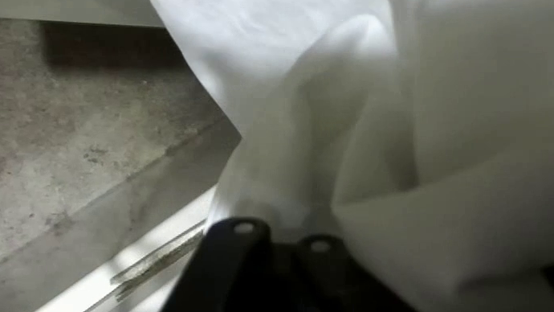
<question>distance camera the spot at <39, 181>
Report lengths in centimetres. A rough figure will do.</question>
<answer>81 centimetres</answer>
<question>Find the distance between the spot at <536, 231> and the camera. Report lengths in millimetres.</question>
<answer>106 millimetres</answer>
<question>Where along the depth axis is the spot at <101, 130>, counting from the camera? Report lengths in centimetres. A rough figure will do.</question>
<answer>83 centimetres</answer>
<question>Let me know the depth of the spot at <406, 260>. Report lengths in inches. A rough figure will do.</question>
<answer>4 inches</answer>
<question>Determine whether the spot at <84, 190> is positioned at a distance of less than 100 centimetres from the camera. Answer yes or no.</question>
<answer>Yes</answer>
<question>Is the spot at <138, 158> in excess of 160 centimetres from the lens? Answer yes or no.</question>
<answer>No</answer>
